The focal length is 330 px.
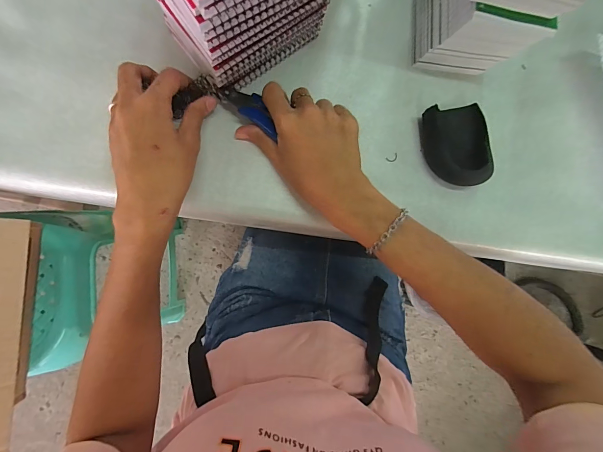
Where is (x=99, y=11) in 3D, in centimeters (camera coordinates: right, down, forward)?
(-20.3, -21.6, 32.7)

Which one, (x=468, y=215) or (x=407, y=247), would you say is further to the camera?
(x=468, y=215)

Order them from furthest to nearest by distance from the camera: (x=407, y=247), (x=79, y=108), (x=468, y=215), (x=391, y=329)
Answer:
1. (x=391, y=329)
2. (x=468, y=215)
3. (x=79, y=108)
4. (x=407, y=247)

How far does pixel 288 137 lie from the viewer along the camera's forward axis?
28.8 centimetres

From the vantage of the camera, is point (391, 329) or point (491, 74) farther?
point (391, 329)

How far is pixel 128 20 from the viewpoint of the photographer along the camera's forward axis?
330 millimetres

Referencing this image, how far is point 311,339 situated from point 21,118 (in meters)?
0.374

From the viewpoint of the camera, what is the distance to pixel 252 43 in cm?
28.6

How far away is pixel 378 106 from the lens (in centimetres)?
35.6

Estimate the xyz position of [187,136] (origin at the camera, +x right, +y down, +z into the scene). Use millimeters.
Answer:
(-99, -78, 282)

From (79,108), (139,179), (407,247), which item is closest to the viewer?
(139,179)

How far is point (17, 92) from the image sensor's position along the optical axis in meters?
0.311

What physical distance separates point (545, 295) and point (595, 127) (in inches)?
40.12

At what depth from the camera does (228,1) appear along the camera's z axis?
8.80 inches

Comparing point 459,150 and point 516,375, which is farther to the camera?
point 459,150

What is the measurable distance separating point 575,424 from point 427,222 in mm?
199

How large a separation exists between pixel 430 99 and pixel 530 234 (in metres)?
0.192

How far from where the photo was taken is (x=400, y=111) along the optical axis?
0.360 meters

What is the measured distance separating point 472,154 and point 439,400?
114.1 centimetres

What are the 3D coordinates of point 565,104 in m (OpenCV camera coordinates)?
(0.314, -0.145, 0.387)

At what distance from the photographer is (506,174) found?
36.6 centimetres

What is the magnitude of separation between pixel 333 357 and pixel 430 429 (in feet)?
3.492

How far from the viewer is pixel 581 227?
1.248ft
